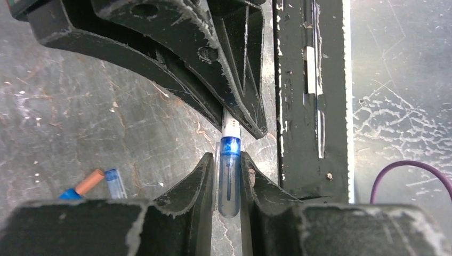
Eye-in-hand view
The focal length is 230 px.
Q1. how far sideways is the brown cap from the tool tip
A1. 0.147 meters to the left

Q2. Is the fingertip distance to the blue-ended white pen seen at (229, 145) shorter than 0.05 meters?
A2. yes

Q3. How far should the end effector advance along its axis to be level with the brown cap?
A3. approximately 0.042 meters

